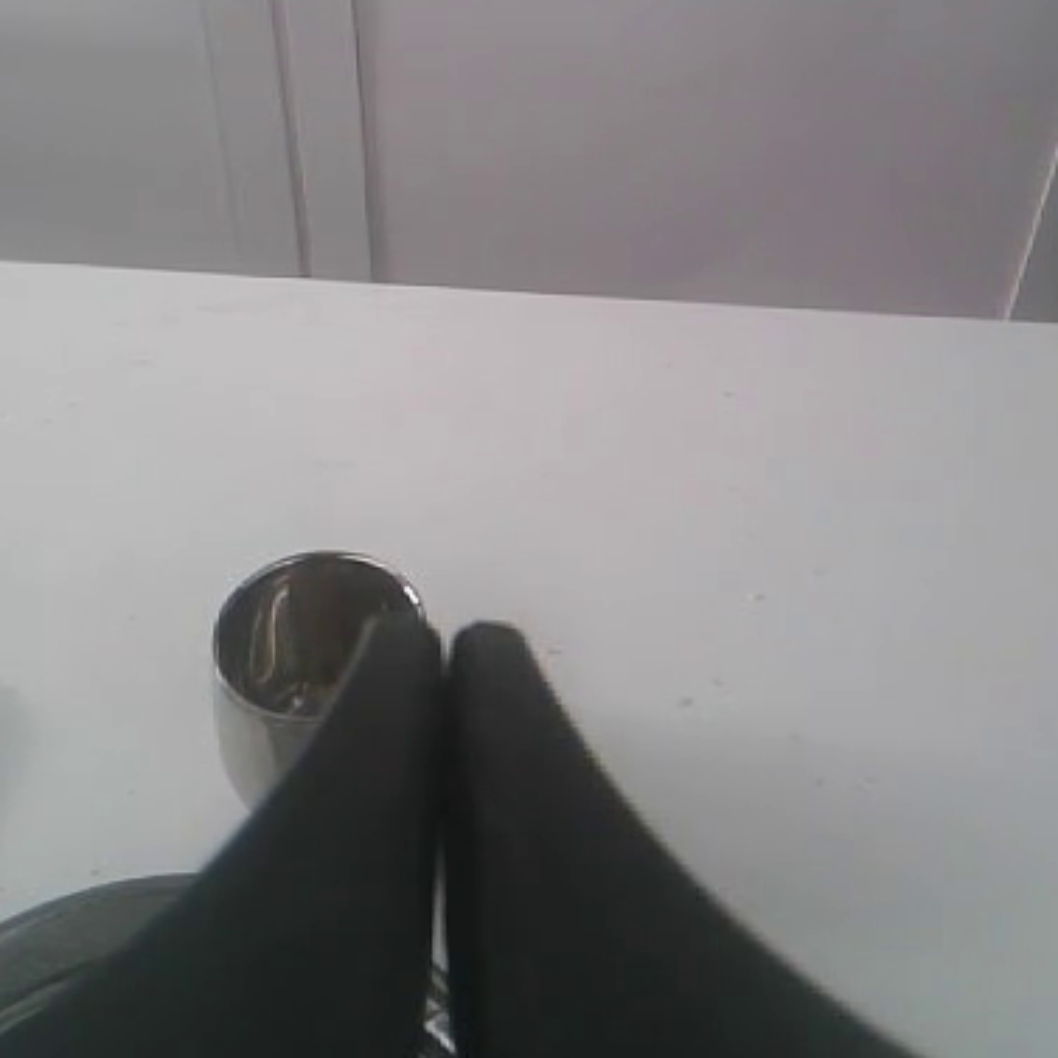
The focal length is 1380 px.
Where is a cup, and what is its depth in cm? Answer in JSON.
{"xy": [276, 663], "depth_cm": 48.0}
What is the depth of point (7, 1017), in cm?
41.9
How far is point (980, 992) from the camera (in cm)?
42.9
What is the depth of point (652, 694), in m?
0.520
